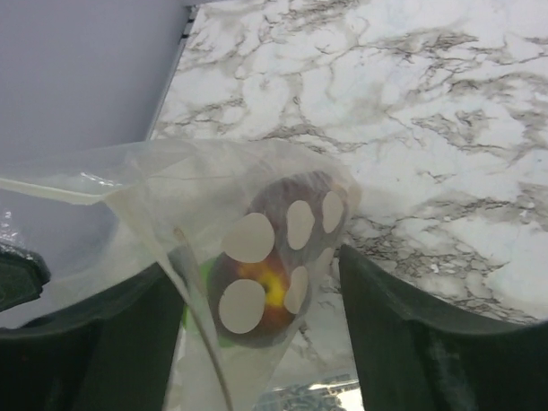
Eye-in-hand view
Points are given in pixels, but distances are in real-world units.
Can you estimate how far point (502, 233) is from point (118, 7)?
About 60.5 cm.
What's the 3D distance point (467, 18) to point (115, 144)?
About 53.2 cm.
Less than 30 cm between the lens and point (166, 301)? (yes/no)
Yes.
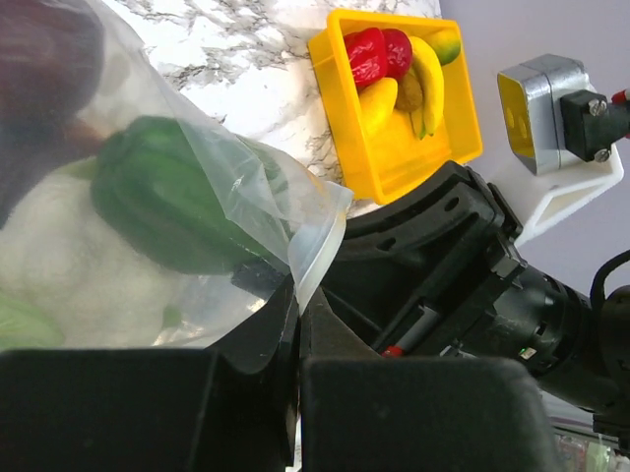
Can you estimate how far point (334, 50) is from point (86, 195)?
About 32.6 cm.
What's the 3D distance point (531, 420) to point (57, 56)?
About 38.0 cm.
Less than 80 cm between the lens and point (283, 138)? (yes/no)
Yes.
